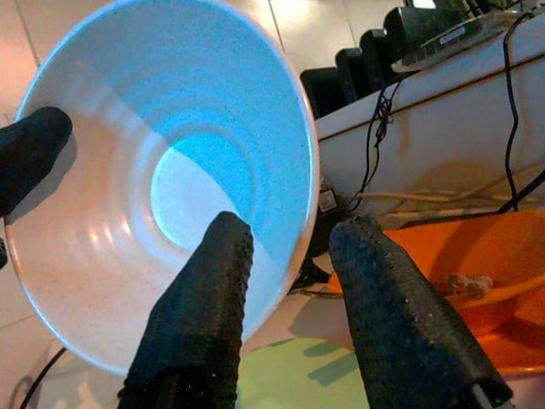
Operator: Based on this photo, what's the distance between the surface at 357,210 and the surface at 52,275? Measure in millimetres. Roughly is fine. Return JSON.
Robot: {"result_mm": 540}
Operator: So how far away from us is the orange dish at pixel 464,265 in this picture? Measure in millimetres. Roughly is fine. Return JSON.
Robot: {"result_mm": 342}
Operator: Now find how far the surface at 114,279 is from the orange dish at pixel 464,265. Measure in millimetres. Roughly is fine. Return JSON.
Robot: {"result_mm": 321}
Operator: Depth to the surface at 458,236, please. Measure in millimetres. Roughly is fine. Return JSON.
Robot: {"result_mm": 360}
